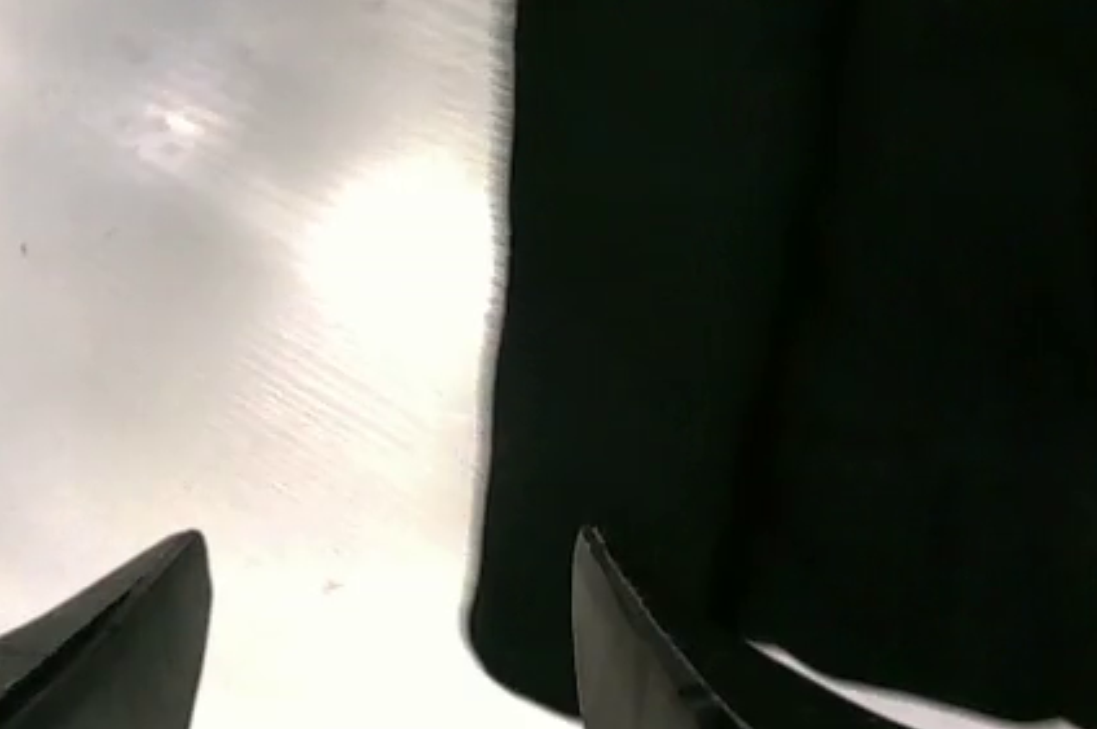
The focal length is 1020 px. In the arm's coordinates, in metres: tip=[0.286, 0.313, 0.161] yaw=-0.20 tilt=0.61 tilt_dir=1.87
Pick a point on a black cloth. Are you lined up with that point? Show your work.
Black cloth: pixel (862, 345)
Spot straight below the gripper: (574, 332)
Offset right in the picture ~ 0.073 m
Offset up in the picture ~ 0.004 m
Picture right, in the arm's axes = (cos(yaw), sin(yaw)) = (cos(-0.20), sin(-0.20)) = (0.980, -0.199)
Picture up, in the arm's axes = (-sin(yaw), cos(yaw)) = (0.199, 0.980)
Move = offset right * picture right + offset up * picture up = 0.073 * (0.980, -0.199) + 0.004 * (0.199, 0.980) = (0.072, -0.011) m
Goal = tip + move = (0.286, 0.313) + (0.072, -0.011) = (0.358, 0.302) m
Length of the move = sqrt(0.072**2 + (-0.011)**2) = 0.073 m
Lined up (within 0.02 m)? 0.073 >= 0.02, so no
